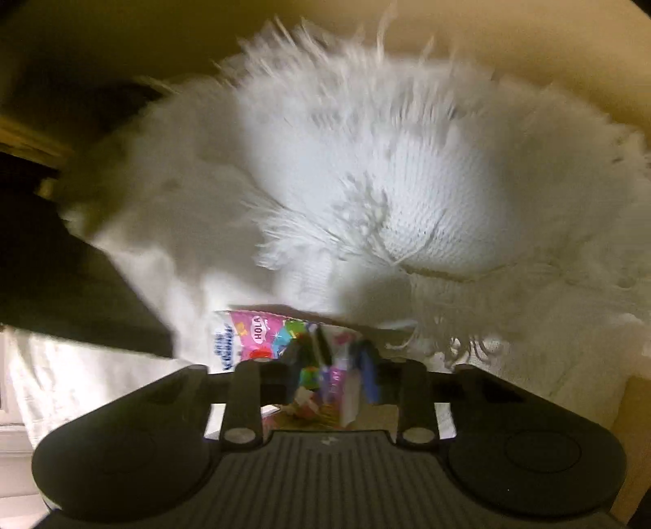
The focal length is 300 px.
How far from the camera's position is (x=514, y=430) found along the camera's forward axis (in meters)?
0.052

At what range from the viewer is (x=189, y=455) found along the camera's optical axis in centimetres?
4.7

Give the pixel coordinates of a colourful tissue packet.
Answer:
(260, 337)

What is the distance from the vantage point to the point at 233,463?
47 mm

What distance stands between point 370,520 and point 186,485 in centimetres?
3.2

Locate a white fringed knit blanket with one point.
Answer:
[407, 171]

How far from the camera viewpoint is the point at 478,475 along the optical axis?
0.042 meters

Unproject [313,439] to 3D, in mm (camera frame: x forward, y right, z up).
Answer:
(57, -4, -35)

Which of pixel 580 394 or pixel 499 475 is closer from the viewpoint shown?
pixel 499 475

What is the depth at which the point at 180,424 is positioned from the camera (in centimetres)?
5.5

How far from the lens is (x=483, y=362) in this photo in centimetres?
15.3

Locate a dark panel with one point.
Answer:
[61, 277]

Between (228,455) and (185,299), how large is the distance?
0.194 m

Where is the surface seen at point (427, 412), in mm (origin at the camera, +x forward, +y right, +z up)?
(65, 23, -33)

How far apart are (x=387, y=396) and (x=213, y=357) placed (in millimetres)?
160

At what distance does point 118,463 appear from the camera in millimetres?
39

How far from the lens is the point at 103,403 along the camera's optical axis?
0.232 meters

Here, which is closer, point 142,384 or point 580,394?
point 580,394

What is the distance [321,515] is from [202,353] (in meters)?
0.211
